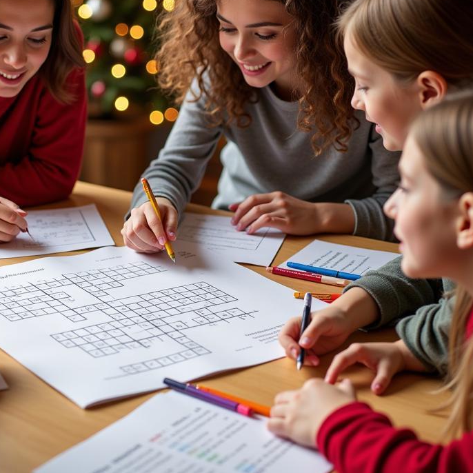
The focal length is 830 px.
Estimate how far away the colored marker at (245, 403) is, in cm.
98.8
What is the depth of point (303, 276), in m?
1.371
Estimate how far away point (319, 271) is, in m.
1.395
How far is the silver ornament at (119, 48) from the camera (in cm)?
319.3
